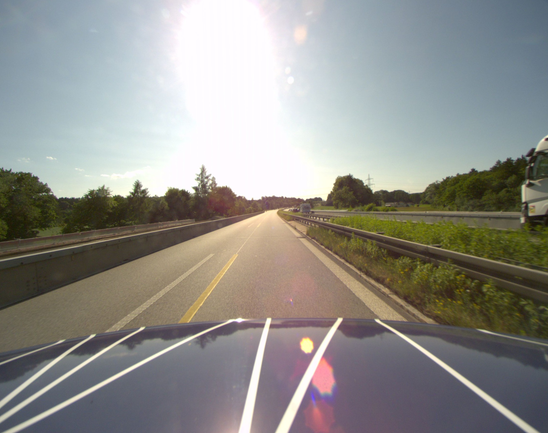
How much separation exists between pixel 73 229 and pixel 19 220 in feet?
150

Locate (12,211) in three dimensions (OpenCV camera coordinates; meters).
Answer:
(-66.55, -1.36, 51.51)

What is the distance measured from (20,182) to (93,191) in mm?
44763

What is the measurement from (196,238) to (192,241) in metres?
1.14

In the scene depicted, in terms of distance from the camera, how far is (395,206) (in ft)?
112

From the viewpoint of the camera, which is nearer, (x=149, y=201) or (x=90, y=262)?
(x=90, y=262)

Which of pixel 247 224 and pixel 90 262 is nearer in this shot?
pixel 90 262

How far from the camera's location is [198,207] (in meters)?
39.1

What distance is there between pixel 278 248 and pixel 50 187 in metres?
90.5

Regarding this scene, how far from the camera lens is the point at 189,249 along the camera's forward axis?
929 cm

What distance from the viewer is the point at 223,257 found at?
7.59m

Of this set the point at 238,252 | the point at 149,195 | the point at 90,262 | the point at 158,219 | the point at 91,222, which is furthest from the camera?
the point at 158,219

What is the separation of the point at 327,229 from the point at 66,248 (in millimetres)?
12731

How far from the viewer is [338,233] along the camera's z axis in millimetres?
8262

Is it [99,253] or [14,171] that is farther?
[14,171]

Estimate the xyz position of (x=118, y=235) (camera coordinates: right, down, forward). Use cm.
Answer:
(-1159, 139, 1528)

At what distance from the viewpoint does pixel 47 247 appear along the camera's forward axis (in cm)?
1039

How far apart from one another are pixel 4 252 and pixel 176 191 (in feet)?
199

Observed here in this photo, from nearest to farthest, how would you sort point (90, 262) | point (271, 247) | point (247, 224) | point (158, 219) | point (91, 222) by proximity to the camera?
point (90, 262), point (271, 247), point (247, 224), point (91, 222), point (158, 219)

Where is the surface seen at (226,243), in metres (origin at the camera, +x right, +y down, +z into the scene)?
(-2.48, 1.39, 10.80)

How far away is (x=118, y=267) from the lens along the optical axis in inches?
246

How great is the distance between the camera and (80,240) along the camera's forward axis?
1223 centimetres

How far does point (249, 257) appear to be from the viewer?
7410 mm
